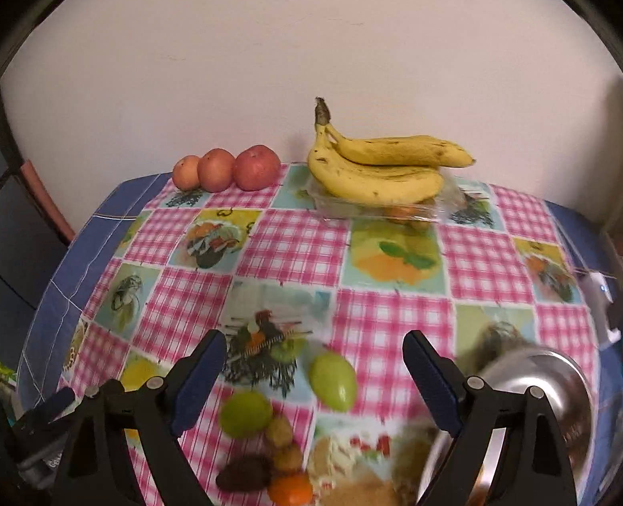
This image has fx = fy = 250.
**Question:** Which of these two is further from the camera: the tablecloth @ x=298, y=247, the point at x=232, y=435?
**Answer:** the tablecloth @ x=298, y=247

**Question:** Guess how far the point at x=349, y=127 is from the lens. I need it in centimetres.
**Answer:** ~36.4cm

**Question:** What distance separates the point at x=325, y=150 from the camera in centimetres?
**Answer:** ~27.5cm

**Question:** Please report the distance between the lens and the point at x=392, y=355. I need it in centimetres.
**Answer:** ~20.5cm

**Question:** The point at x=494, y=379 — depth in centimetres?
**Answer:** ~15.3cm

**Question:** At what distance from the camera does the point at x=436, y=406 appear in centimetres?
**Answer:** ~6.8cm

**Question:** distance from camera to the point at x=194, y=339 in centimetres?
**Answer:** ~24.1cm

